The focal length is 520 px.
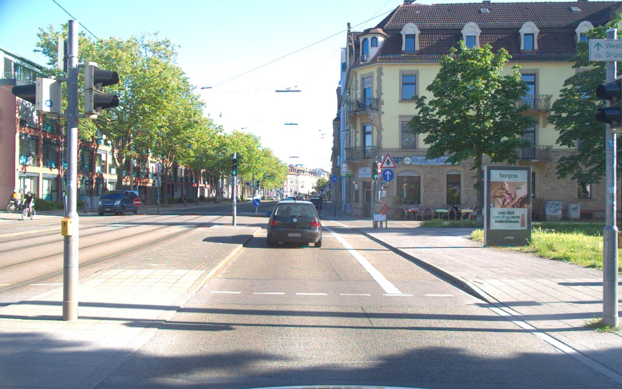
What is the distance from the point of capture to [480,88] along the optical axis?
24937 mm

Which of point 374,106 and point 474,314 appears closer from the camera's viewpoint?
point 474,314

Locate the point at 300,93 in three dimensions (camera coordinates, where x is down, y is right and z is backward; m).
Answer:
(-6.04, -0.98, -33.96)

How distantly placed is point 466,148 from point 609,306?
62.1 feet

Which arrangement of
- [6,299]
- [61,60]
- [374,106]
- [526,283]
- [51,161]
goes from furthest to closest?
[51,161] → [374,106] → [526,283] → [6,299] → [61,60]

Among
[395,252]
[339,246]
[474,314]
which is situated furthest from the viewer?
[339,246]

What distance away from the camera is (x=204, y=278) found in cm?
942

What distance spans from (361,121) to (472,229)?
19.7m

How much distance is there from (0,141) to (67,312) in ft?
149

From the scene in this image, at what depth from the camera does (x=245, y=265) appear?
11.8 m

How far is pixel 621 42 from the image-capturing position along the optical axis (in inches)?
246

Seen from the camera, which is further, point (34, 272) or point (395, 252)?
point (395, 252)

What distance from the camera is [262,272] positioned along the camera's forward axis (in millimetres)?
10732

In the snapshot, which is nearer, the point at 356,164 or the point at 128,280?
the point at 128,280

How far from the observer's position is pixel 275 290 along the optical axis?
8822mm

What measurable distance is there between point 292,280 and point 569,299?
15.6 feet

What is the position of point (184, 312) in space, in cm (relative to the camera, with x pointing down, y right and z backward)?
(155, -177, -704)

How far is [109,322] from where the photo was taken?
248 inches

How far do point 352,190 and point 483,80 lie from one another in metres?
19.8

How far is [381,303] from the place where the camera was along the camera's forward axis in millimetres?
7869

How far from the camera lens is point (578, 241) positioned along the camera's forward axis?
1520cm

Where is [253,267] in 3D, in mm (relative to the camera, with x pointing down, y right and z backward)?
(1593, -1376, -11507)

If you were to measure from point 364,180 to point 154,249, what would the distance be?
2755 centimetres
